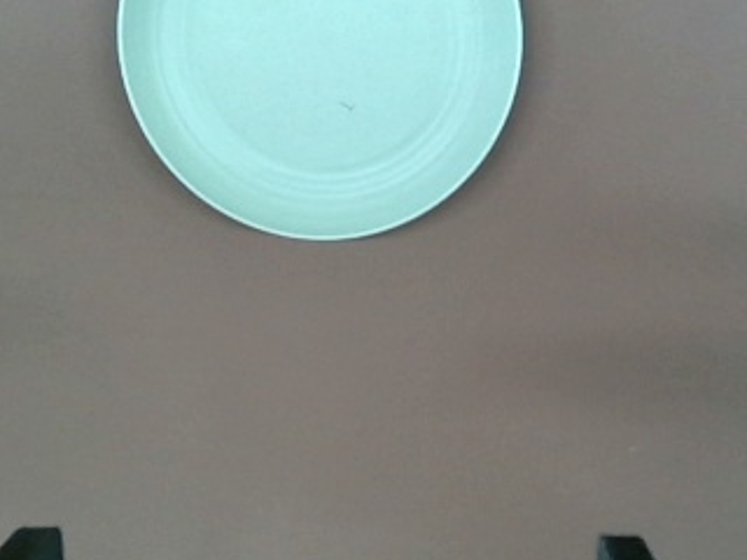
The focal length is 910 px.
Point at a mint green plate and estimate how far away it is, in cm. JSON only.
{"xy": [323, 10], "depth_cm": 52.2}
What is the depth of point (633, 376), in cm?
57.7
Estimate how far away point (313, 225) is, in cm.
54.3
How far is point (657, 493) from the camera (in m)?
0.595
